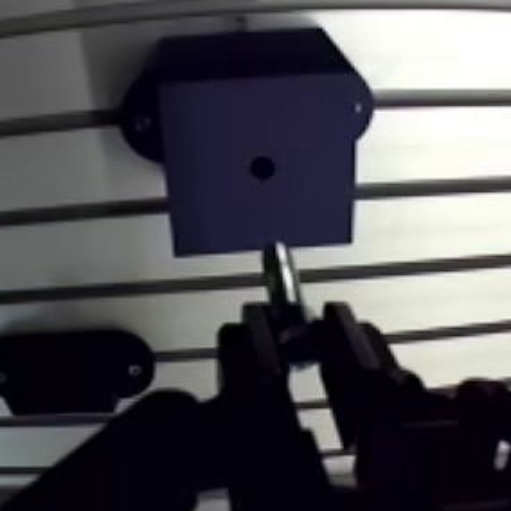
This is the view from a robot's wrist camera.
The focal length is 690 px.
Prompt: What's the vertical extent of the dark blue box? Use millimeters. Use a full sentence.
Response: In this pose, the height of the dark blue box is 70 mm.

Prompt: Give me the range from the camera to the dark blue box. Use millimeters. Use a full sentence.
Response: The dark blue box lies at roughly 254 mm from the camera.

